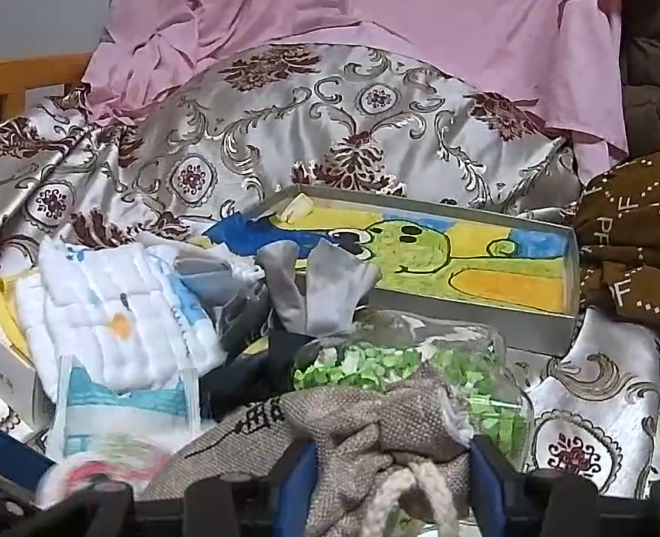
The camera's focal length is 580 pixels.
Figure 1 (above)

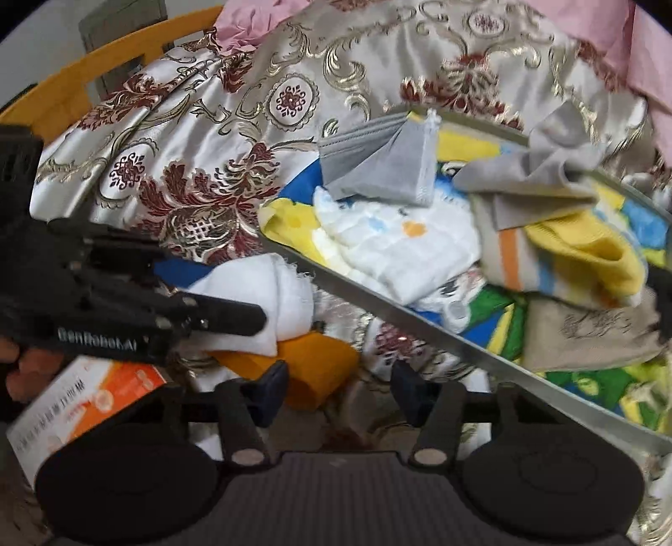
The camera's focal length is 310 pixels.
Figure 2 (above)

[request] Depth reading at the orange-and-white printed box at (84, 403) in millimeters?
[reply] That's 116 mm.
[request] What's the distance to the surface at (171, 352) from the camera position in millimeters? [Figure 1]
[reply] About 320 mm from the camera.
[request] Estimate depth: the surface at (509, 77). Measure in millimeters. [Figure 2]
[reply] Somewhere near 248 mm.
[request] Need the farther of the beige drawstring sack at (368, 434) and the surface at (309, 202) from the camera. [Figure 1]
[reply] The farther one is the surface at (309, 202).
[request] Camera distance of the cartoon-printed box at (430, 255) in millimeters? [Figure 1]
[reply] Maybe 594 mm.
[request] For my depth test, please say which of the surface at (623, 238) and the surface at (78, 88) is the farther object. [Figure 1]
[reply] The farther one is the surface at (78, 88).
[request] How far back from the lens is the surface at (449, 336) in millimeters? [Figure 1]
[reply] Somewhere near 339 mm.
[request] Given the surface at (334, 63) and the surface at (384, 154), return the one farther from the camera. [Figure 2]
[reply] The surface at (334, 63) sits farther back.
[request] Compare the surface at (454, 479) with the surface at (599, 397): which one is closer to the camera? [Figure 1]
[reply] I'd say the surface at (454, 479).
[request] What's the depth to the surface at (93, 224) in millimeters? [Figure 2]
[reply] Estimated at 156 mm.
